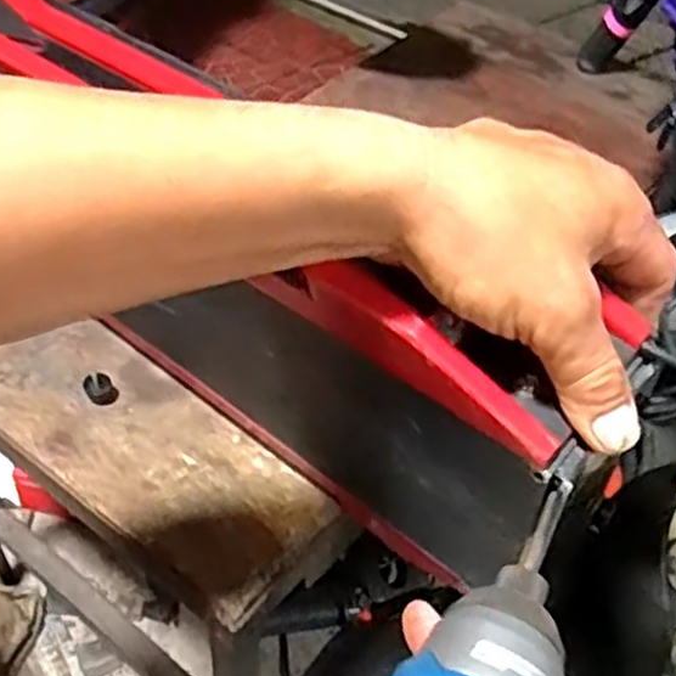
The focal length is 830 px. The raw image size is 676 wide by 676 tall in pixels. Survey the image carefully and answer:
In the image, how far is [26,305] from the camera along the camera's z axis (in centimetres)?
25.0

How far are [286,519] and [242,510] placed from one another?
0.028 metres

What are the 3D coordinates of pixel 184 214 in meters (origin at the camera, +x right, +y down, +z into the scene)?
(-0.047, -0.038, 0.253)

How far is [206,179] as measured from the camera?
0.249 metres

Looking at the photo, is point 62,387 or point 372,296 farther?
point 62,387

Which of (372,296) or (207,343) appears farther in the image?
(207,343)

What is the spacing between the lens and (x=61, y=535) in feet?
2.950

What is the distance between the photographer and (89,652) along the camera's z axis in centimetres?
81.9

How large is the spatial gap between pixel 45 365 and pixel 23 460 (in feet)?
0.286

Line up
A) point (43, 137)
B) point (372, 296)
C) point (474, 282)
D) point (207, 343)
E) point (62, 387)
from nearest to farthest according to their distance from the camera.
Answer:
point (43, 137)
point (474, 282)
point (372, 296)
point (207, 343)
point (62, 387)

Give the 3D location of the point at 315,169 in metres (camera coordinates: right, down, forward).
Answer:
(-0.008, -0.052, 0.263)

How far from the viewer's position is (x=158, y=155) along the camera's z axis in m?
0.242

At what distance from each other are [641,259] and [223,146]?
0.174 meters

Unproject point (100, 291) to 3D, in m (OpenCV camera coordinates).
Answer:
(-0.076, -0.015, 0.261)

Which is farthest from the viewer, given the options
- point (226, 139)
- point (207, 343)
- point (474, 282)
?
point (207, 343)

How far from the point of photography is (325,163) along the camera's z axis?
0.876 ft

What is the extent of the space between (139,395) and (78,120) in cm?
36.9

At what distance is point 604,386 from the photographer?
0.309m

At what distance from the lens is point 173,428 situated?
1.843 feet

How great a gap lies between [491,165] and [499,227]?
0.91 inches

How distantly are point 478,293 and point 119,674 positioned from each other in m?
0.679

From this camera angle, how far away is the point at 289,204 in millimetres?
265
